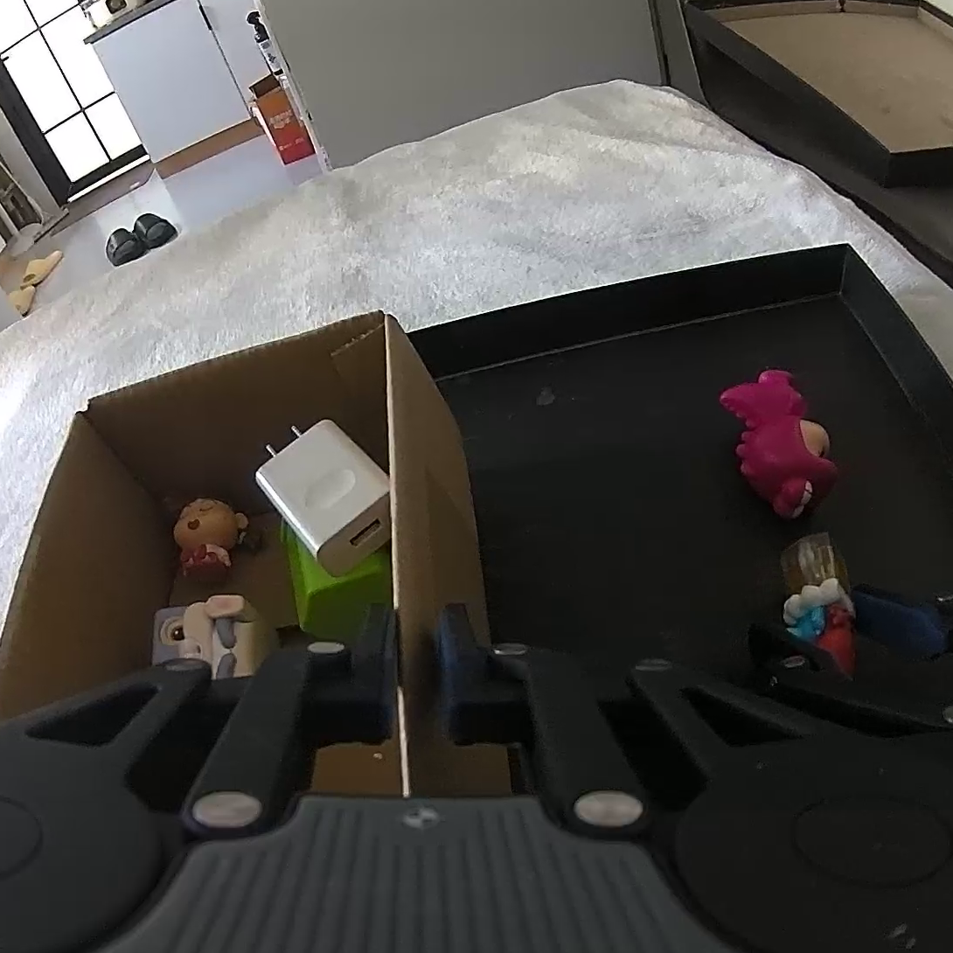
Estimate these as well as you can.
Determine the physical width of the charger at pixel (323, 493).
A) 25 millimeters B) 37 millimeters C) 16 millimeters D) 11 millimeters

B

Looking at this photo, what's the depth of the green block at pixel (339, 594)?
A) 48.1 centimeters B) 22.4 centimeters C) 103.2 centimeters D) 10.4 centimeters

B

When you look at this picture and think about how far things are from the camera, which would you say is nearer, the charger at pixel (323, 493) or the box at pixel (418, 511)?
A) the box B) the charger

A

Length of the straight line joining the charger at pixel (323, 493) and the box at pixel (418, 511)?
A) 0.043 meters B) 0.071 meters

A

